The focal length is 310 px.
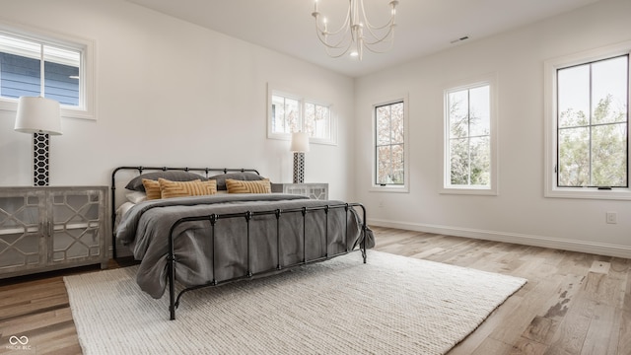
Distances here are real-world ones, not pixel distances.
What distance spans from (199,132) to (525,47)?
428 cm

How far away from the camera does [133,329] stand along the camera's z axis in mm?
1693

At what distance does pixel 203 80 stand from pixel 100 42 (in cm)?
112

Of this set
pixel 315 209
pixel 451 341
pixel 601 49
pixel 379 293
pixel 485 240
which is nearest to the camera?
pixel 451 341

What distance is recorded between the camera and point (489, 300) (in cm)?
211

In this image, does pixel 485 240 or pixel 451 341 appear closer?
pixel 451 341

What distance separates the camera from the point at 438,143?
190 inches

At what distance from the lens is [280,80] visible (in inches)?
192

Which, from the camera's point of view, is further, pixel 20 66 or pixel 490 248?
pixel 490 248

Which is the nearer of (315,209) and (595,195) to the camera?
(315,209)

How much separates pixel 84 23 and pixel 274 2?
1950 mm

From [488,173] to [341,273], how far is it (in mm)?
2917

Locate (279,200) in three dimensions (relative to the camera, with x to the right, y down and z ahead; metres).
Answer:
(-0.34, 0.22, 2.92)

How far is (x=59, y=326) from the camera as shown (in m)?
1.74

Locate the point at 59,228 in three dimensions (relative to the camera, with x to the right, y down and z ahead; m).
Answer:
(-2.16, 0.43, 2.64)

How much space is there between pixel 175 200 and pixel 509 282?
8.91ft

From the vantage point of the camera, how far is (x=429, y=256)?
3.37m

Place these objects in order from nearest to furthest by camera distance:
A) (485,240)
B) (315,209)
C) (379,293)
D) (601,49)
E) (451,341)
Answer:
(451,341) < (379,293) < (315,209) < (601,49) < (485,240)

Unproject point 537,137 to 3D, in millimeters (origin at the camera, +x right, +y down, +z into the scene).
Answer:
(2750, -494, 3879)

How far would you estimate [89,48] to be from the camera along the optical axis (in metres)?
3.20

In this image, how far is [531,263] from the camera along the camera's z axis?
309 cm

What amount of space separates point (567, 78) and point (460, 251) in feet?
8.08

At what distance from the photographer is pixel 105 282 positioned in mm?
2494
